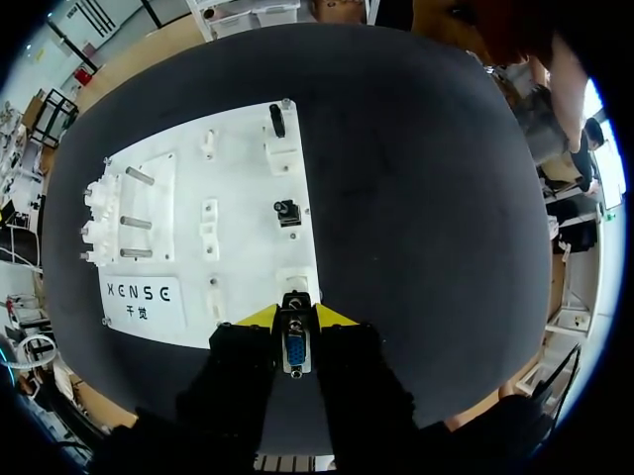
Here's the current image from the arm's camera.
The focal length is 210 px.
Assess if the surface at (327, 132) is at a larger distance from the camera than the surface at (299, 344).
Yes.
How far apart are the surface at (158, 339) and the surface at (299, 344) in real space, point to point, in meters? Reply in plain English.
0.192 m or so.
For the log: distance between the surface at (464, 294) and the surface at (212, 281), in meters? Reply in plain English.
approx 0.268 m
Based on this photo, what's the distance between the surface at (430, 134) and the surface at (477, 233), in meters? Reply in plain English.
Around 0.132 m.
